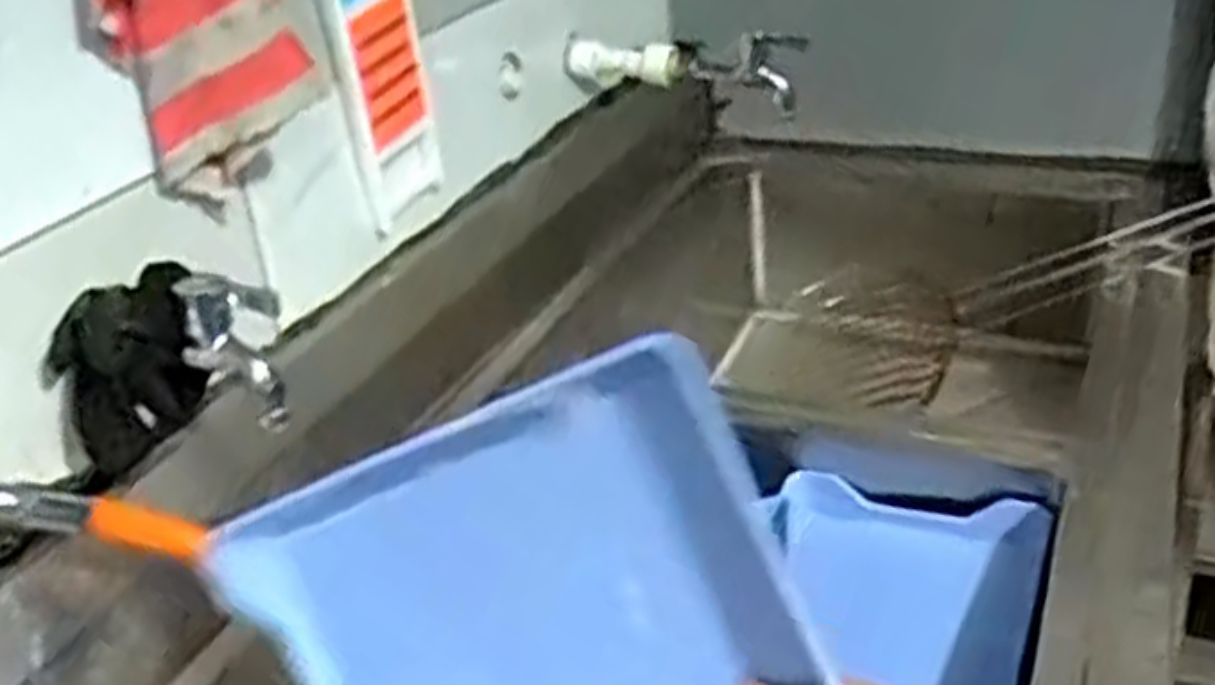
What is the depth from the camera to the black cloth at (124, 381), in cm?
70.5
